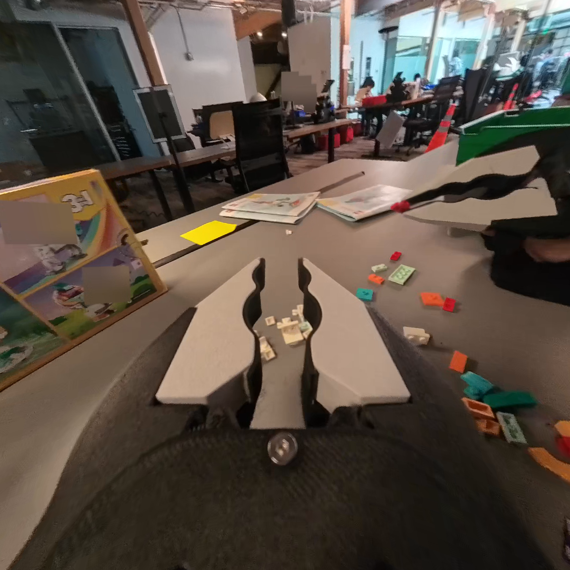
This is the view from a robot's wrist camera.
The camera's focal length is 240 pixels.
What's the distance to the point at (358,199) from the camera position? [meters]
About 0.468 m.
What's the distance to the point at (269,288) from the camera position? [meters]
About 0.282 m.
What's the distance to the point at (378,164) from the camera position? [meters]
About 0.682 m.
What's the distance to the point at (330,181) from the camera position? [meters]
About 0.601 m.
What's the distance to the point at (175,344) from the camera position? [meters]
About 0.079 m.
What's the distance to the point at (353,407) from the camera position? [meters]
About 0.064 m.
